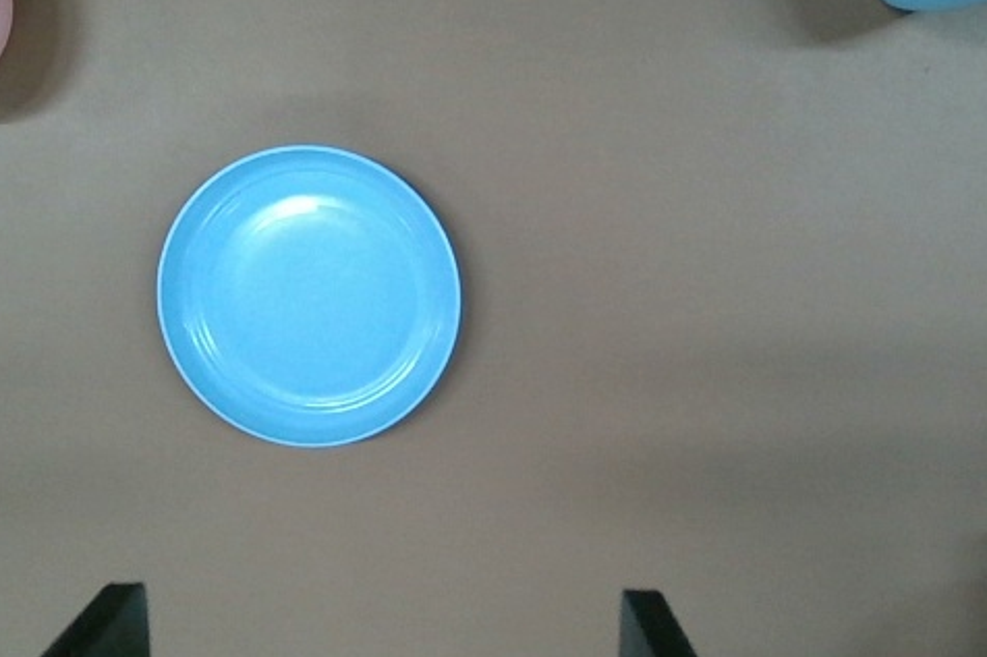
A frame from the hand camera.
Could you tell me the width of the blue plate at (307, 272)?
About 198mm, judging by the image.

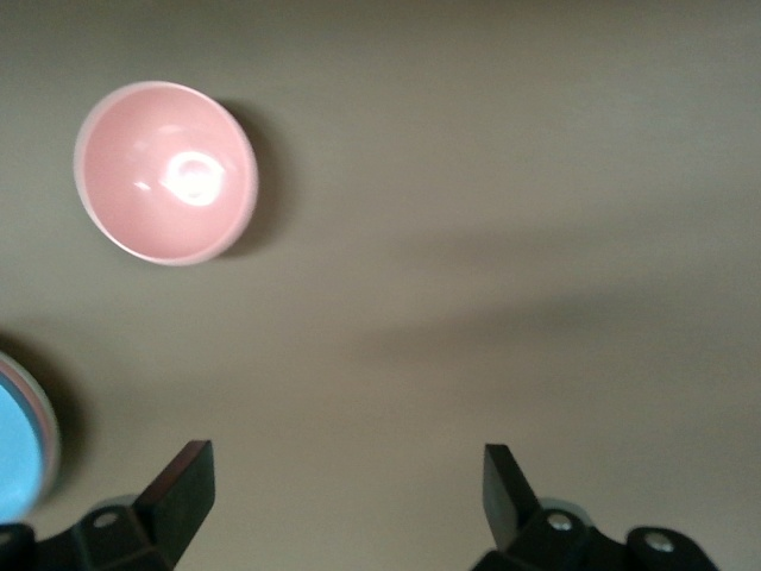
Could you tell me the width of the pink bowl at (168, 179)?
About 141mm, judging by the image.

